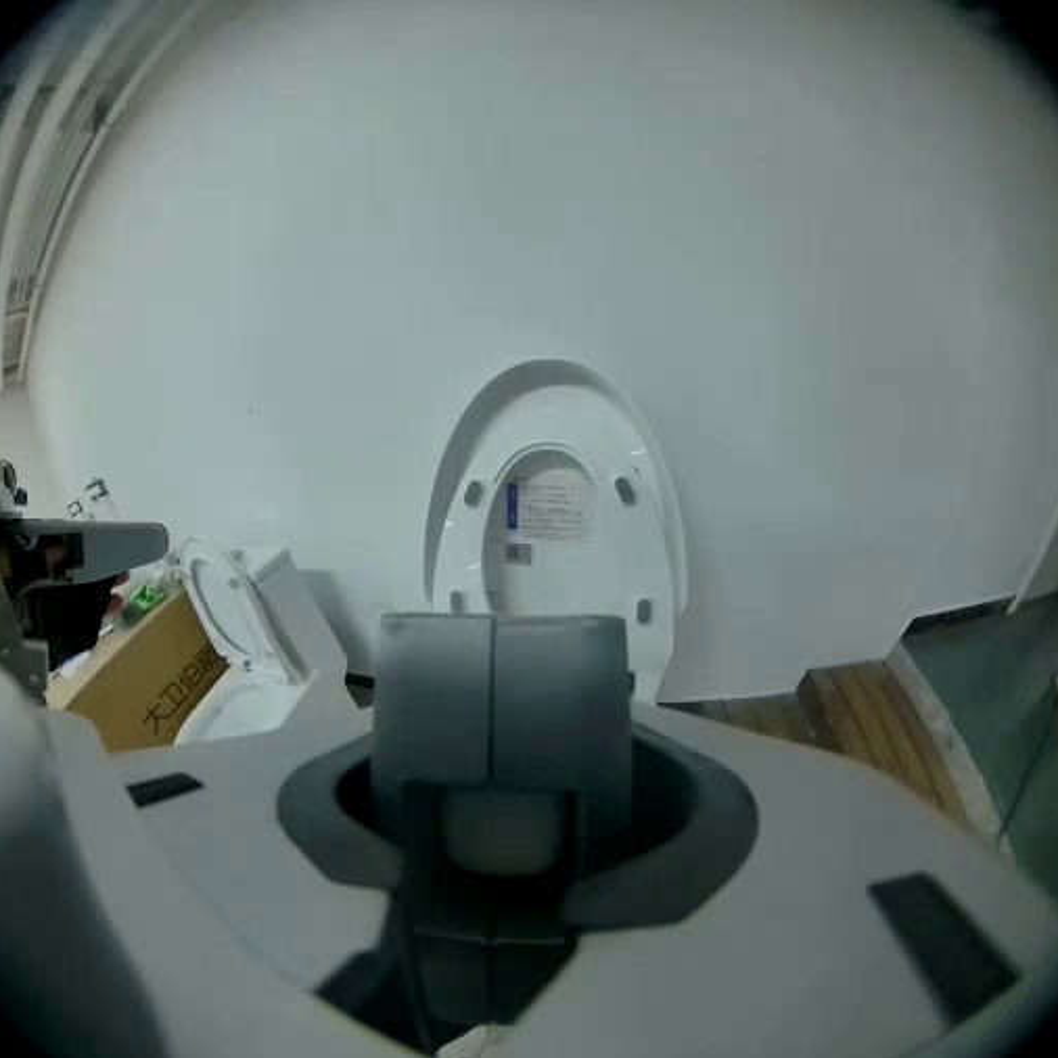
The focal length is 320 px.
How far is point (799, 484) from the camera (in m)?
0.500
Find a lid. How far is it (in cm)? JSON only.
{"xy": [245, 640], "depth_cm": 65.3}
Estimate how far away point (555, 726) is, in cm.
6.7
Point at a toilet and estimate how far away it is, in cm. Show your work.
Pixel: (561, 519)
Opposite edges: (444, 461), (682, 564)
Apparent size = sqrt((682 - 444)^2 + (564 - 461)^2) = 259 px
Actual size: about 39.2 cm
Depth = focal length * actual size / apparent size = 320 * 39.2 / 259 = 48.4 cm
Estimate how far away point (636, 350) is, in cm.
45.1
